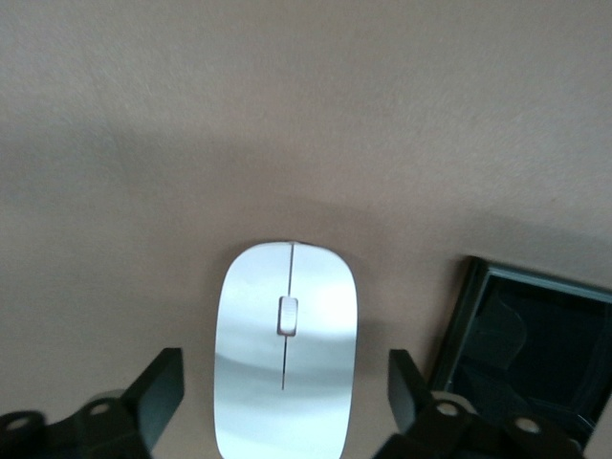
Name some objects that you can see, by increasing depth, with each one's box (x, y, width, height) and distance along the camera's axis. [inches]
1. white computer mouse: [214, 242, 144, 217], 5.6 in
2. black glass tray: [429, 258, 183, 189], 6.0 in

